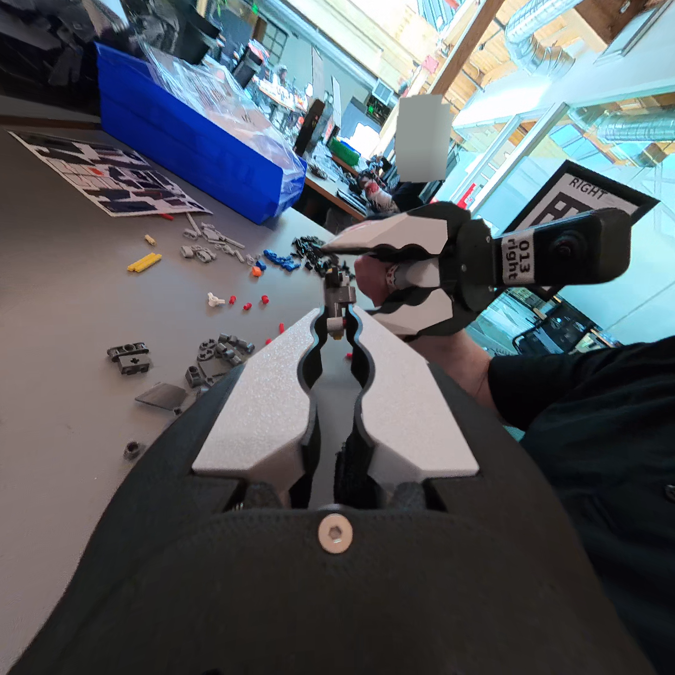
(1) The small grey brick assembly located at [338, 297] is how far from the camera? Answer in mm. No need to be exact. Answer in JSON.
Solution: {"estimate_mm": 143}
(2) Measure pixel [229, 190] to the small grey brick assembly located at [338, 297], straight line. Answer in mm. No need to be exact. Answer in JSON.
Solution: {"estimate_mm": 424}
(3) Guess how far pixel [502, 96] is from the lens. Answer in mm. No need to be exact. Answer in JSON.
Solution: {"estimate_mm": 4571}
(4) Pixel [590, 27] is it farther from camera than pixel [21, 201]? Answer in JSON.
Solution: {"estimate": true}
(5) What's the distance to pixel [29, 223] from the camera position? Answer in mm. No need to be exact. Answer in JSON.
Solution: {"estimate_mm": 239}
(6) does pixel [350, 216] exceed 3000 mm in distance from the camera
Answer in JSON.
Solution: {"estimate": false}
